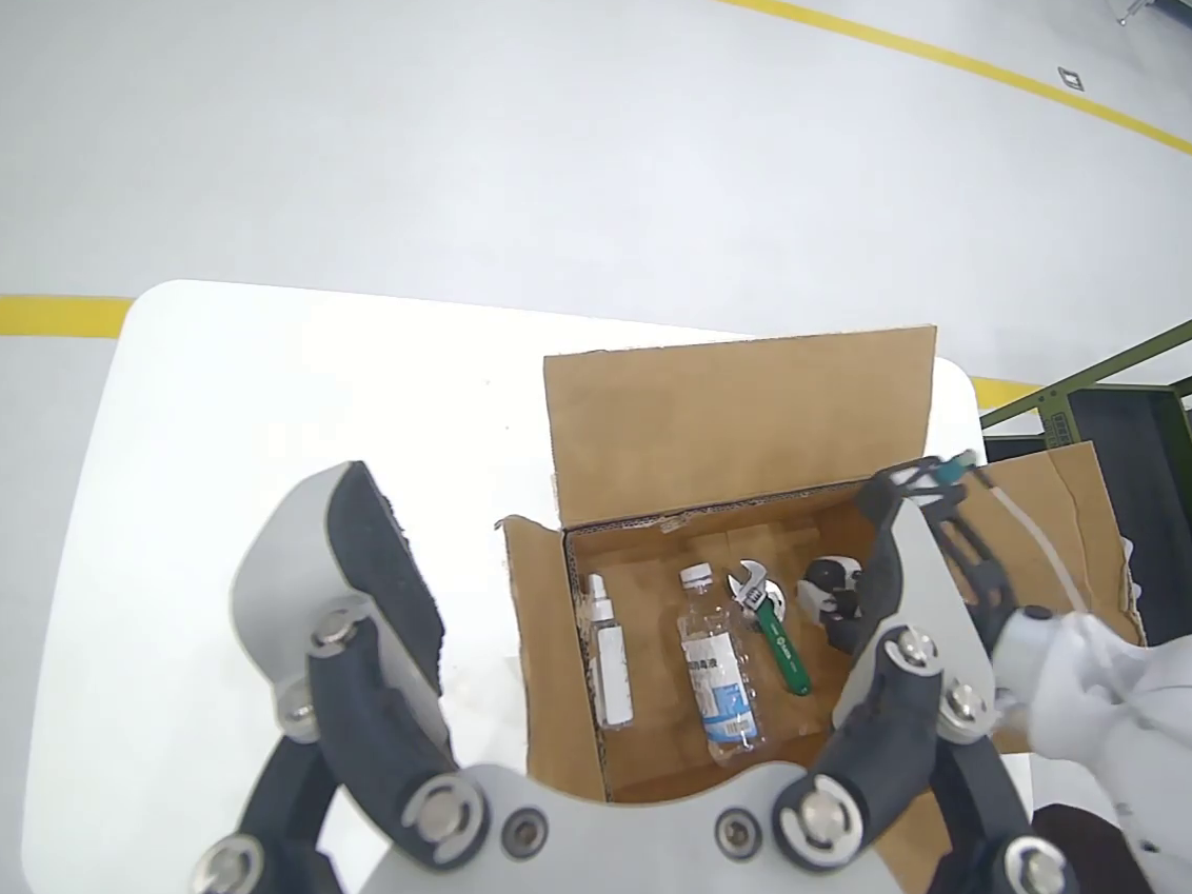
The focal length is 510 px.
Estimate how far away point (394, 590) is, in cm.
9.8
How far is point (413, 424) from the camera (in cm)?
51.4
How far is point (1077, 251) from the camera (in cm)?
176.6
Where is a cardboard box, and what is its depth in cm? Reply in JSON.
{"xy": [723, 452], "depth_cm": 36.5}
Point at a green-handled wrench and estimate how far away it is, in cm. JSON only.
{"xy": [756, 595], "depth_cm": 51.5}
